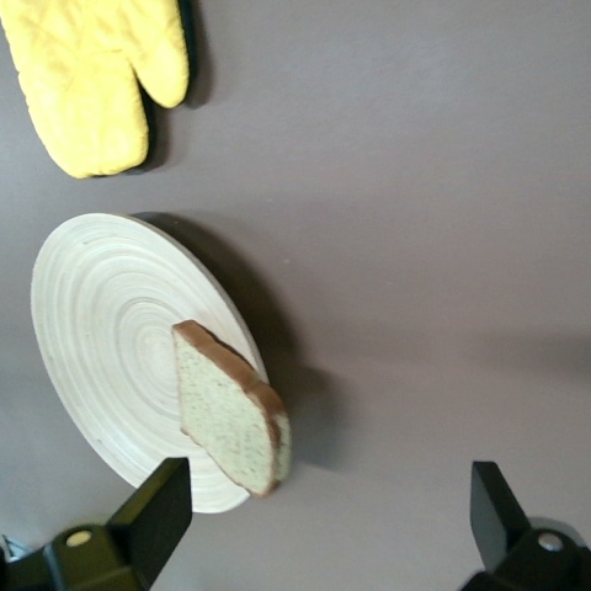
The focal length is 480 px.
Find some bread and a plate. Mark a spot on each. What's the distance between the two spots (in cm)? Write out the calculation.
Bread: pixel (233, 413), depth: about 36.3 cm
Plate: pixel (115, 280), depth: about 43.3 cm
Difference across the image: about 16.5 cm
Depth difference = 43.3 - 36.3 = 7.0 cm
Straight-line distance = sqrt(difference across the image^2 + depth difference^2) = sqrt(16.5^2 + 7.0^2) = 17.9 cm
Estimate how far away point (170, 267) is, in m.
0.385
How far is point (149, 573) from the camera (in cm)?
12.1
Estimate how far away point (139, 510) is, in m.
0.117
